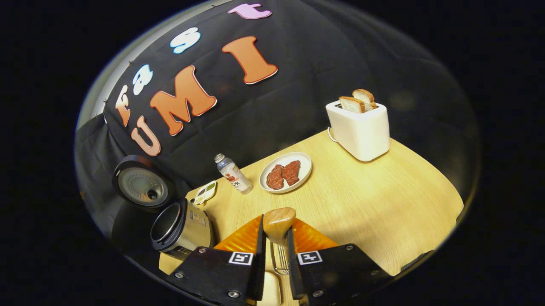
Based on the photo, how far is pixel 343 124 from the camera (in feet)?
1.09

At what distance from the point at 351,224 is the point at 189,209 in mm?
443

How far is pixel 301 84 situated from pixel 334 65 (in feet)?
0.70

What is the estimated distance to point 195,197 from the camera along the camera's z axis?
2.325 feet

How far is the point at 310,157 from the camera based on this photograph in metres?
0.49

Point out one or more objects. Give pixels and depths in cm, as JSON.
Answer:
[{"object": "wooden spoon", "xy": [279, 221], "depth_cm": 10.5}, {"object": "white toaster", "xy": [359, 129], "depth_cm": 27.0}, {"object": "table", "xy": [383, 204], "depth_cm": 19.4}, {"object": "white plate", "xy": [302, 178], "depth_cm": 38.0}, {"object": "rice cooker", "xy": [181, 229], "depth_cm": 23.6}, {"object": "small bottle", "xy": [233, 174], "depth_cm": 44.8}]

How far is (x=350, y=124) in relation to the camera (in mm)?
290

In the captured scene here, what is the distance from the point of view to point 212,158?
706mm

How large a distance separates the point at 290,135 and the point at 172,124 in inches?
25.44

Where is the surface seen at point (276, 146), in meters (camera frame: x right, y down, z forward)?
(0.010, -0.054, 0.683)

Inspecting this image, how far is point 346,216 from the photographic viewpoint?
0.23 meters

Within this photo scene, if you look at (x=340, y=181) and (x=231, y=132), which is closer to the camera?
(x=340, y=181)

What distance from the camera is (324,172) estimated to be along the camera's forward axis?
1.262 ft

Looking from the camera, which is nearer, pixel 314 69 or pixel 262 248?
pixel 262 248

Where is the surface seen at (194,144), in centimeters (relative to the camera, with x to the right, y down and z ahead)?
(-44.4, -7.3, 65.2)

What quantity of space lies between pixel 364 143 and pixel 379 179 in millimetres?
110

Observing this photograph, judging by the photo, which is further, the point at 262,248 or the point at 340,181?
the point at 340,181

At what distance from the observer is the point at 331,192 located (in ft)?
1.02
